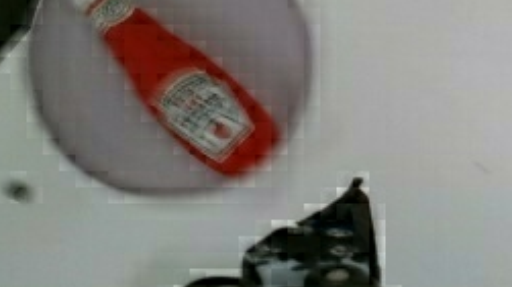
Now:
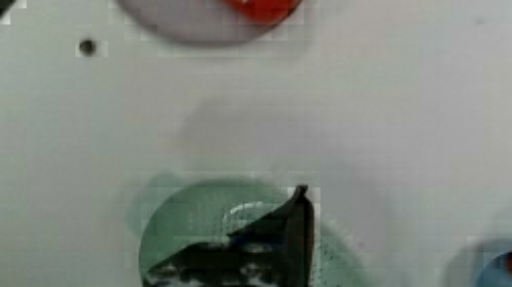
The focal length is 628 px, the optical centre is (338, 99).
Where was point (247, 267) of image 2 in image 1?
on the gripper
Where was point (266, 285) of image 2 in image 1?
on the gripper
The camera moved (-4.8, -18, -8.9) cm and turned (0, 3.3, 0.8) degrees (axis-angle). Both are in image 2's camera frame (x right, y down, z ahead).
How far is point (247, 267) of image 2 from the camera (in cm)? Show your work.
Same point in image 1: it moves with the camera, so can't triangulate
Estimated depth: about 11.3 cm
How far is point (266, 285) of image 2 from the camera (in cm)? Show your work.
Same point in image 1: it moves with the camera, so can't triangulate
Estimated depth: about 10.7 cm
